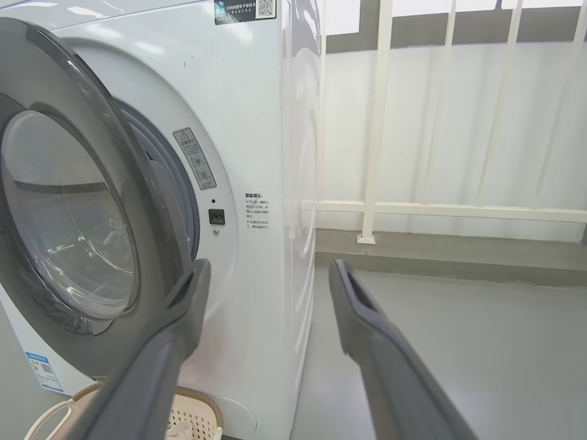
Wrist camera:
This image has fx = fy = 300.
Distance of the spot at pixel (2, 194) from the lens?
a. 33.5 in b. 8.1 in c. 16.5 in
c
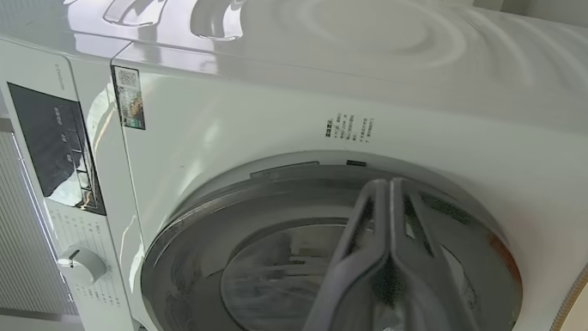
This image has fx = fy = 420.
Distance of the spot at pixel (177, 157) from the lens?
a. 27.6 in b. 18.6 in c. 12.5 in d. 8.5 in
b
